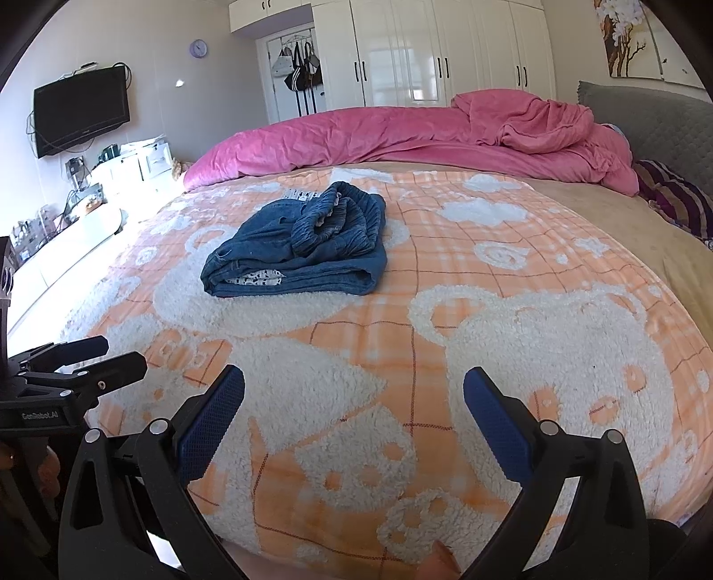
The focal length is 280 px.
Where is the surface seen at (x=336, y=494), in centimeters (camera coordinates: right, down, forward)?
(-0.9, 10.1, 11.2)

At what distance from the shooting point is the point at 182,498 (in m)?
0.038

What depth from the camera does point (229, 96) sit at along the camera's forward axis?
6.909 ft

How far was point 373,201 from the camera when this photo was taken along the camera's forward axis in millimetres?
307

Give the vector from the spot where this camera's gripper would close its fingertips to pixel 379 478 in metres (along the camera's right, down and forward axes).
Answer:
(0.011, 0.056, -0.015)

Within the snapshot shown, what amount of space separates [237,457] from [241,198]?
603 millimetres

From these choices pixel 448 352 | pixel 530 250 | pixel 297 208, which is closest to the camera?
pixel 448 352

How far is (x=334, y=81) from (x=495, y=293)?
2.811m

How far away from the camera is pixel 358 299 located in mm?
235

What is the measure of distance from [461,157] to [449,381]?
0.721 m

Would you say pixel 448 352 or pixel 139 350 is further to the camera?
pixel 139 350

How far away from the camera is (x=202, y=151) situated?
193.9 centimetres

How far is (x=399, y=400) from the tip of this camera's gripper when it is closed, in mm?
39

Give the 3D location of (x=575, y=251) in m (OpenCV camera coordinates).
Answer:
(0.273, -0.052, 0.252)

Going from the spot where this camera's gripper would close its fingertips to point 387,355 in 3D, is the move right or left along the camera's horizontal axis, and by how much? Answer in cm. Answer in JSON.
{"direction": "right", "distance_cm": 2.1}

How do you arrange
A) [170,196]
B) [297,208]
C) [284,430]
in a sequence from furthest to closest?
[170,196], [297,208], [284,430]

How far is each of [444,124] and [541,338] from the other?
0.793 m

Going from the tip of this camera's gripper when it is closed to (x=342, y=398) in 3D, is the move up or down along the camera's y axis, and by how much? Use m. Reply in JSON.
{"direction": "down", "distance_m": 0.025}

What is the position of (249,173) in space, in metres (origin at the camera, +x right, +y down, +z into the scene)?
(-0.373, -0.430, 0.861)

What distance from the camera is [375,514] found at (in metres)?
0.102

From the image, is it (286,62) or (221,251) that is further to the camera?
(286,62)

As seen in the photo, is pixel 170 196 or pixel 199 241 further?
pixel 170 196

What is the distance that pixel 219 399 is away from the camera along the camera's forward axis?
87 mm

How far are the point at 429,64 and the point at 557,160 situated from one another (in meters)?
2.150

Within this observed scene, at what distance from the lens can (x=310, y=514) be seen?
105 mm

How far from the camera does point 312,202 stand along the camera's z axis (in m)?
0.312

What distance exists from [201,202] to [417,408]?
759 mm
